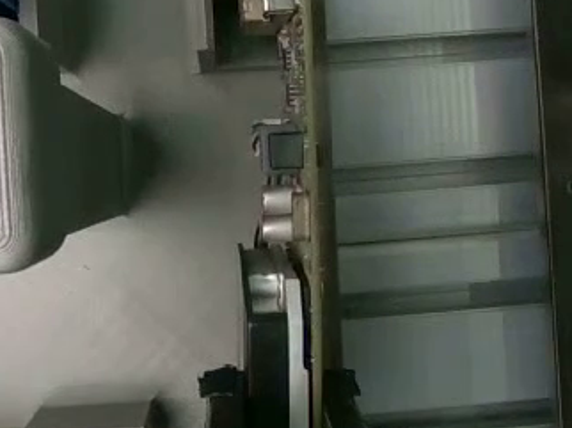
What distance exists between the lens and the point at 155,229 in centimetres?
21.8

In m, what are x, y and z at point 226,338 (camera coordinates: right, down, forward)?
(-0.019, 0.039, 0.223)

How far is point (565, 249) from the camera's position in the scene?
0.215m

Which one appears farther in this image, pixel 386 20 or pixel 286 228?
pixel 386 20

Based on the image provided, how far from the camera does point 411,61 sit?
0.224m

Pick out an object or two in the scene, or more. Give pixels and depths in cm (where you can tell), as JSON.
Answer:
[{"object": "gpu", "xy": [306, 189]}, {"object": "gray tray", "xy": [141, 332], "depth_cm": 22.0}]

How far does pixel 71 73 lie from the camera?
21.0 centimetres

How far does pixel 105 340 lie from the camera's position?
0.219 metres

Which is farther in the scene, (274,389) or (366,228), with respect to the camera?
(366,228)

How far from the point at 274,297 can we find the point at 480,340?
11.2cm

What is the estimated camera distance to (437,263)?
22.9cm

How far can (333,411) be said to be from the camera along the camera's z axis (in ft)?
0.443

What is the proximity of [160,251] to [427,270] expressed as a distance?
8.6cm

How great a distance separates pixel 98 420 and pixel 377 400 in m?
0.088

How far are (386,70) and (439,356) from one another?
9.4cm

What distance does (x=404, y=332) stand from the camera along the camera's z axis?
230mm

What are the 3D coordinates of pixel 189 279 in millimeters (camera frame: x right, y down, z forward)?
(-31, 21, 220)
